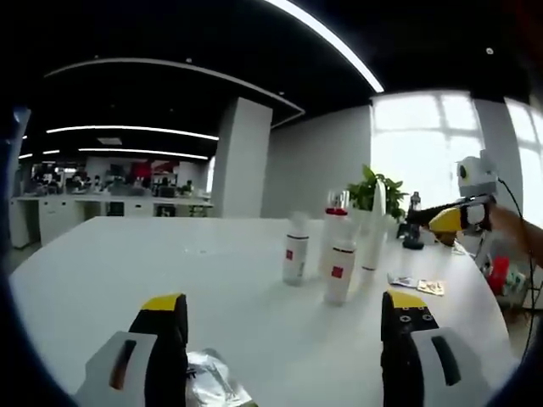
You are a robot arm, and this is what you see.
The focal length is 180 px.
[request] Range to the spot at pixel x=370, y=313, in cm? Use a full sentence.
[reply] Relative to the camera, the spot at pixel x=370, y=313 sits at a depth of 20.1 cm.
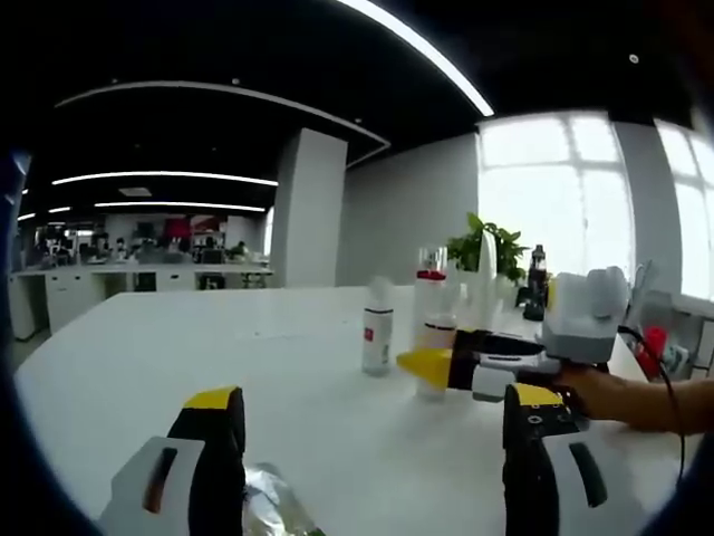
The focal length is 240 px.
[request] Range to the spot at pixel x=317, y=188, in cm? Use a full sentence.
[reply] Relative to the camera, the spot at pixel x=317, y=188 sits at a depth of 269.6 cm.
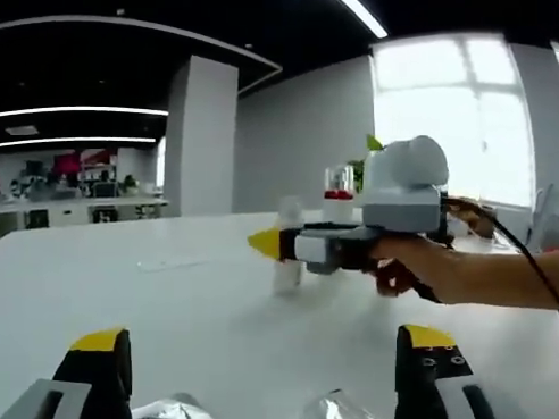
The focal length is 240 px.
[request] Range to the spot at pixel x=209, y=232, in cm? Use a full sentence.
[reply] Relative to the camera, the spot at pixel x=209, y=232 sits at a depth of 68.9 cm.
